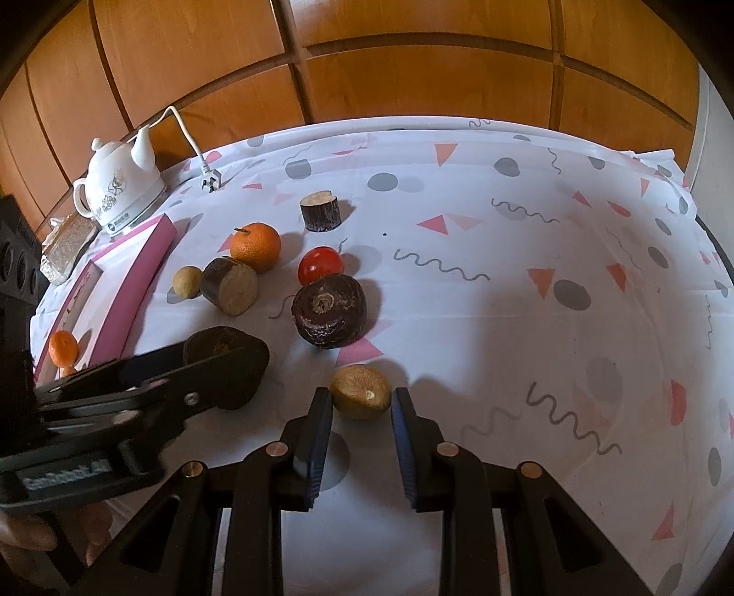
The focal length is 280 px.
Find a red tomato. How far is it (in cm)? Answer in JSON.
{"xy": [322, 262], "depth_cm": 17.4}
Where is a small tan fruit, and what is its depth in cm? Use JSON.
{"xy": [360, 389], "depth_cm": 12.1}
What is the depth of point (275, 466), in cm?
7.0
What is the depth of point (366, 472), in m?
0.115
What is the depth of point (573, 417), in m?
0.110
